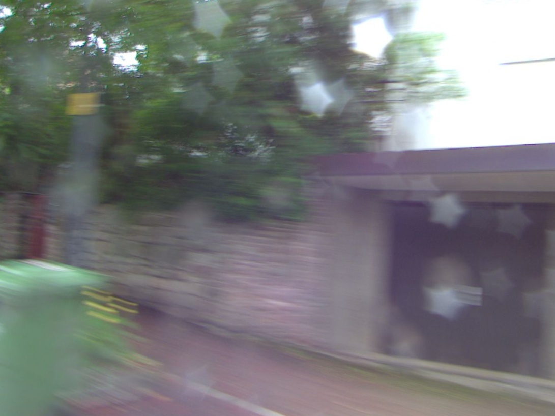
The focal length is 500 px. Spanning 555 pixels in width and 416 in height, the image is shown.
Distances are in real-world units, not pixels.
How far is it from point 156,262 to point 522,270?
217 inches

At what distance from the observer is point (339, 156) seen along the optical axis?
8.55 metres

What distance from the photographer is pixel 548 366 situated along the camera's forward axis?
21.1ft

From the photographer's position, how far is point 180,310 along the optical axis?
298 inches

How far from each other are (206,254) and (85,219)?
2.59m

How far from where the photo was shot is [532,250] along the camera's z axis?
6.68 meters

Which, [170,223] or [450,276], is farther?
[170,223]

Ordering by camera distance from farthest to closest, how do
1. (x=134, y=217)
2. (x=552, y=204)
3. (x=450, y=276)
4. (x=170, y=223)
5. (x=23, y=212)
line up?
(x=23, y=212) → (x=134, y=217) → (x=170, y=223) → (x=450, y=276) → (x=552, y=204)

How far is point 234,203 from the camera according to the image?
23.0 ft

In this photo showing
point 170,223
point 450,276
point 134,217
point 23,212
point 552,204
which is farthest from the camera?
point 23,212

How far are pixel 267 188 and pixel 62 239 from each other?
4.79m

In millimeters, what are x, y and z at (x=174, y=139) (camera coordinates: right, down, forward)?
(-1693, -1077, 8505)

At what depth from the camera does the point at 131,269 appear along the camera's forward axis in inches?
334

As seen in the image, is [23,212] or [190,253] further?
[23,212]

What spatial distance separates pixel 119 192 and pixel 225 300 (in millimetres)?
3199

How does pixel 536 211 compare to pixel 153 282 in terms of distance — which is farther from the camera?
pixel 153 282

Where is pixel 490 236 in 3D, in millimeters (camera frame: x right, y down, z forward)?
(3050, 395, 6982)

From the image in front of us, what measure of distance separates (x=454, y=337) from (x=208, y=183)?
4.25 metres

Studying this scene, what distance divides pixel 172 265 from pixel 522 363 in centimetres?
526

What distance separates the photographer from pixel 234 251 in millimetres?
7054

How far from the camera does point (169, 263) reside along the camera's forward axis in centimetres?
789

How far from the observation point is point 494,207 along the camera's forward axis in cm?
704

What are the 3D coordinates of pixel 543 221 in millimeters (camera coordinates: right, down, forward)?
(3652, 173, 6673)
